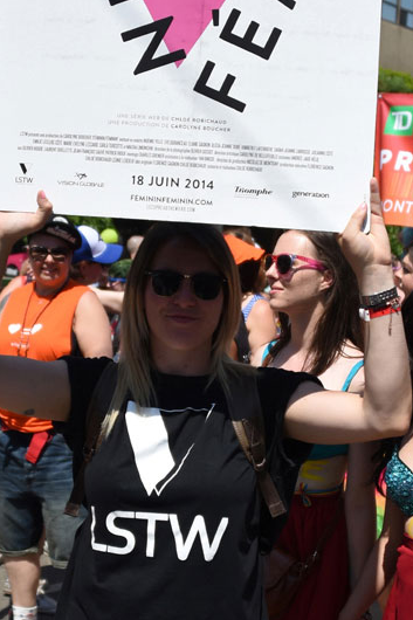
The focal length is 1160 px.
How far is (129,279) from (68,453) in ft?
8.41

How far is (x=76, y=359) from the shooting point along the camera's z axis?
9.06 ft

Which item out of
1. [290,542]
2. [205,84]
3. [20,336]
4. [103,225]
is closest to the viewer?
[205,84]

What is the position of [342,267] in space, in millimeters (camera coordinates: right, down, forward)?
(416, -130, 3567)

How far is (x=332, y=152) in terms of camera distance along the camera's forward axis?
232 centimetres

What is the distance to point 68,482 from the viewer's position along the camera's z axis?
5.16 meters

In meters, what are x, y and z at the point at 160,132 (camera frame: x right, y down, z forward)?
(-0.09, -0.35, 2.34)

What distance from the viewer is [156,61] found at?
2.36m

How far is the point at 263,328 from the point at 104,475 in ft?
8.88

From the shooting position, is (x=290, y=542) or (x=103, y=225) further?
(x=103, y=225)

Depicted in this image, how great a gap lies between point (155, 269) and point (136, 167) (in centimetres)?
32

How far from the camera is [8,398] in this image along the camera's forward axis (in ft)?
8.50

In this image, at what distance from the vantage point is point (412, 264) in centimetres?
559

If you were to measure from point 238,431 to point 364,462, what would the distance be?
0.96 metres

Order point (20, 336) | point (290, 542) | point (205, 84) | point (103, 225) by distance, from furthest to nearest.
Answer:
point (103, 225)
point (20, 336)
point (290, 542)
point (205, 84)

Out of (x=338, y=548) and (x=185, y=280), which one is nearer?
(x=185, y=280)

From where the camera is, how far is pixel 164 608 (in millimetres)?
2426

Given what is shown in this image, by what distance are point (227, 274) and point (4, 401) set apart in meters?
0.57

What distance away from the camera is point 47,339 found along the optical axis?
518 cm

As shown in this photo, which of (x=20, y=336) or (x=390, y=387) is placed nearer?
(x=390, y=387)

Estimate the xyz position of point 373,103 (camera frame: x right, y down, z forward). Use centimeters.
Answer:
(33, -41, 232)

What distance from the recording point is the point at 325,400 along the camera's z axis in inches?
102

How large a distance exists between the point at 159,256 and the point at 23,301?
2.92 m
